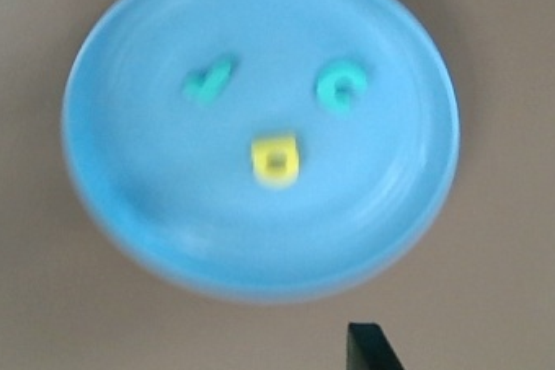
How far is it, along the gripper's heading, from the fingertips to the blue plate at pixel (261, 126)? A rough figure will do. Around 0.17 m
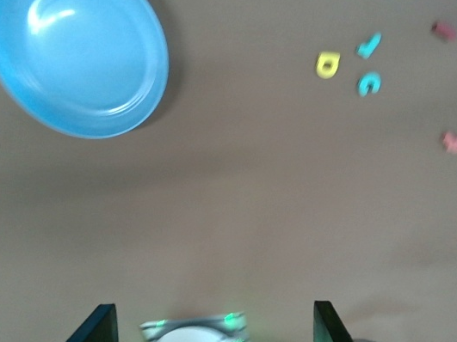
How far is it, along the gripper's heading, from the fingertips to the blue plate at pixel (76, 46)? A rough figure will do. Around 0.24 m
